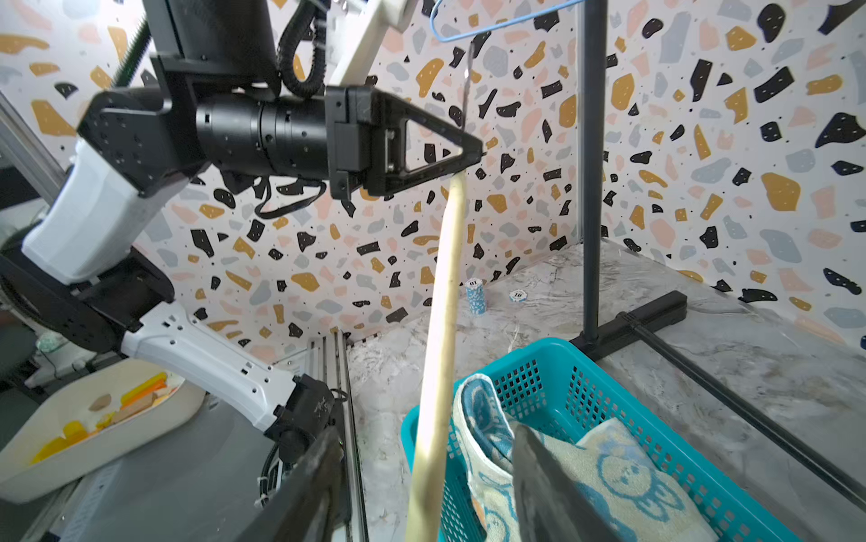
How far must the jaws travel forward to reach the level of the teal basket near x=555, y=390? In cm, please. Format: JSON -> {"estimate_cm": 27.1}
